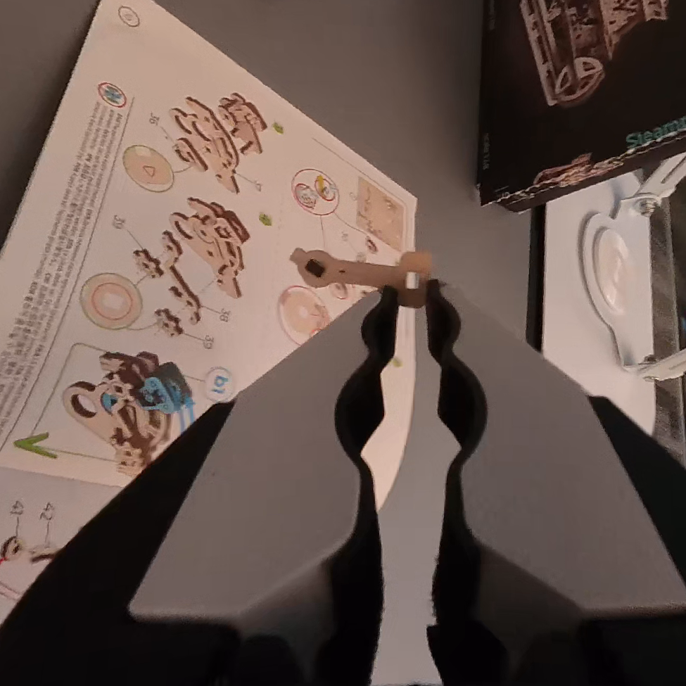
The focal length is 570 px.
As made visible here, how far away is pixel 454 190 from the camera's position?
29.0 centimetres

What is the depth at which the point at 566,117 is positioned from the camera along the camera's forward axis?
262 millimetres

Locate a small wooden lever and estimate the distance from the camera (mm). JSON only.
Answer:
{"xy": [358, 272], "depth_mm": 147}

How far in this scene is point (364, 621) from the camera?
209 millimetres

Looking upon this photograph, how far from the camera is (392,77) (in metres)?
0.270

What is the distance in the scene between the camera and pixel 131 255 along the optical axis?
0.540ft

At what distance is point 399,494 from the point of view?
0.235 m
